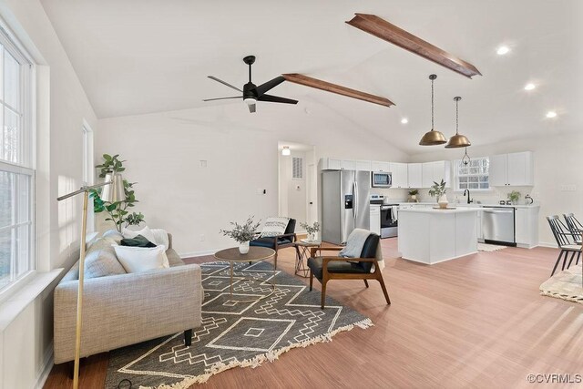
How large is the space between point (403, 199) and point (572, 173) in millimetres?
3669

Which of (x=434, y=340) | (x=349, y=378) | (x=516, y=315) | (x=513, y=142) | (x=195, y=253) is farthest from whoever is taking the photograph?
(x=513, y=142)

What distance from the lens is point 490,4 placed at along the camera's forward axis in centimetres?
301

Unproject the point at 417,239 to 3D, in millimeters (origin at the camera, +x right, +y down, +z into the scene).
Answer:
(2119, 750, 4586)

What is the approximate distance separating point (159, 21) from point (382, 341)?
3097 mm

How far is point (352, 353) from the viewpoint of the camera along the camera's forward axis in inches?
80.7

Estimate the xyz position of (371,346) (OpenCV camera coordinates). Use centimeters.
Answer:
(62, 119, 214)

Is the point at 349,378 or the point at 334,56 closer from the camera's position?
the point at 349,378

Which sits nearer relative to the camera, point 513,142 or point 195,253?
point 195,253

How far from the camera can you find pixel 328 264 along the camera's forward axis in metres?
2.97

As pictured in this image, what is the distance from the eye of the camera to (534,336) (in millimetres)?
2262

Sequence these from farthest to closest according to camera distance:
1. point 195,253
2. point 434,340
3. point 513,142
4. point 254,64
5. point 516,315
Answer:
1. point 513,142
2. point 195,253
3. point 254,64
4. point 516,315
5. point 434,340

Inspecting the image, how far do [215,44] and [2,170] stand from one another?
198cm

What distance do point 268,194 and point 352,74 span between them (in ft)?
9.36

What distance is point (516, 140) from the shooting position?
6.14 meters

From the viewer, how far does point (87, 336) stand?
1.82 meters

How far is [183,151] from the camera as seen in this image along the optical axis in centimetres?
505

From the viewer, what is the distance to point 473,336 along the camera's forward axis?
226 cm

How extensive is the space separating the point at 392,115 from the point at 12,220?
254 inches

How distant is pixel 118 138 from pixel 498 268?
641cm

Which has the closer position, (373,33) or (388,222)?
(373,33)

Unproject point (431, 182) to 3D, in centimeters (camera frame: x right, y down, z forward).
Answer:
(388, -33, 759)

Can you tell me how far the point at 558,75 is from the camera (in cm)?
401
